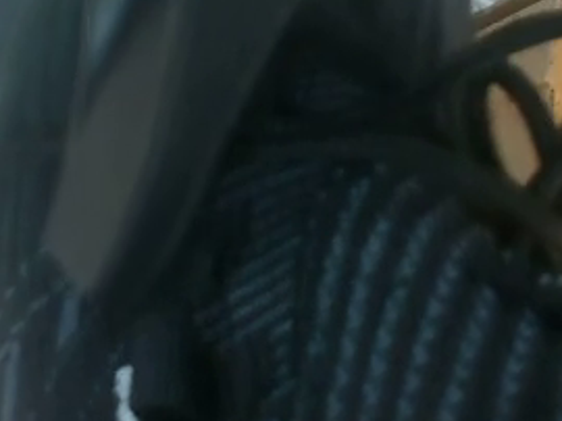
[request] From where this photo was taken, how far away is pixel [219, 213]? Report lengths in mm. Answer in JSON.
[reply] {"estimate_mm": 120}
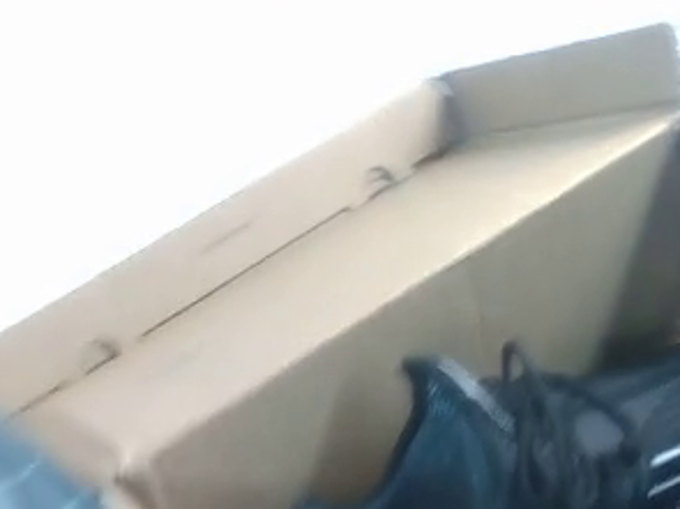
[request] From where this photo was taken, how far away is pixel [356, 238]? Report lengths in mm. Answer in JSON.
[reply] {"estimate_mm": 709}
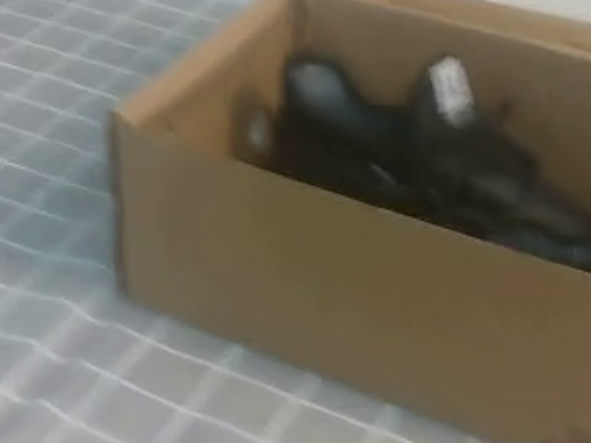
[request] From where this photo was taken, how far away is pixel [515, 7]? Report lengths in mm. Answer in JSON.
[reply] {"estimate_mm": 972}
